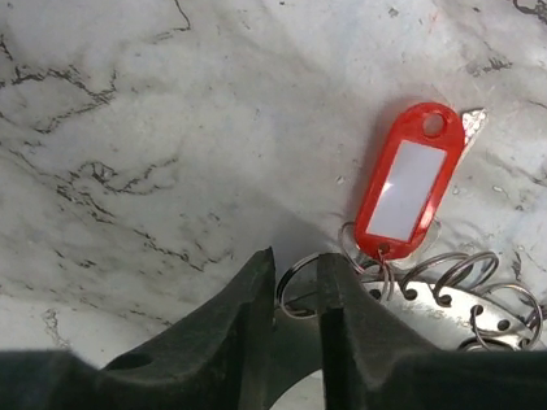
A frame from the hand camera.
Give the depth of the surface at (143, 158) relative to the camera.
About 5.7 inches from the camera.
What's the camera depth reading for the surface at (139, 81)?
5.4 inches.
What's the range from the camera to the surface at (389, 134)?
Around 5.5 inches.
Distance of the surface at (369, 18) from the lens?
The depth is 5.2 inches.
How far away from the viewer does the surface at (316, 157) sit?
Roughly 5.7 inches from the viewpoint.
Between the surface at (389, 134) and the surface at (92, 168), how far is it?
They're about 3.3 inches apart.
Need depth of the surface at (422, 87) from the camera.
It's about 5.4 inches away.
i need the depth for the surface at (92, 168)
About 5.8 inches.
